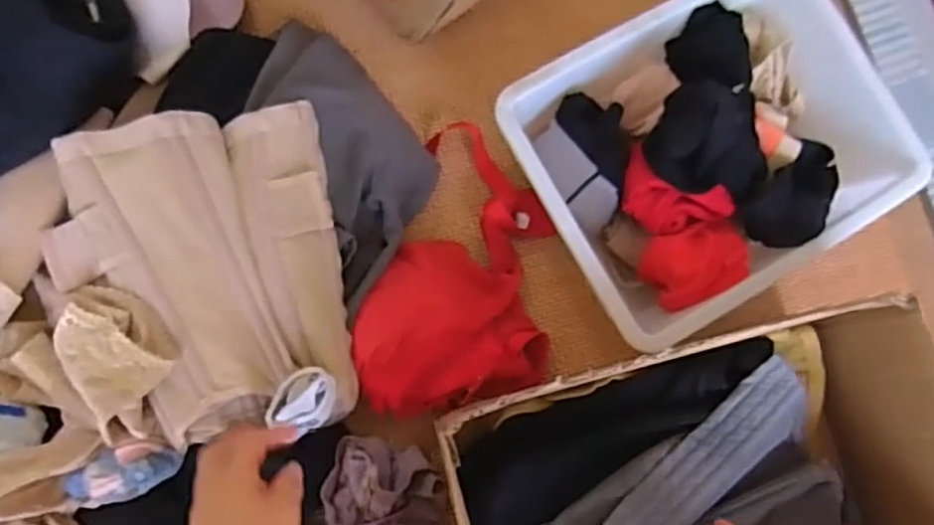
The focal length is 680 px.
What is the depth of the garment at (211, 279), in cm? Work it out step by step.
Opposite edges: (157, 114), (202, 442)
Real size ≈ 29.2 cm
Apparent size = √((202 − 157)² + (442 − 114)²) = 331 px
Distance = focal length × real size / apparent size = 680 × 29.2 / 331 = 60.0 cm
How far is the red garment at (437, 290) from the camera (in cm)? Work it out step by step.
Opposite edges: (453, 123), (453, 406)
Real size ≈ 28.7 cm
Apparent size = 406 − 123 = 283 px
Distance = focal length × real size / apparent size = 680 × 28.7 / 283 = 69.0 cm
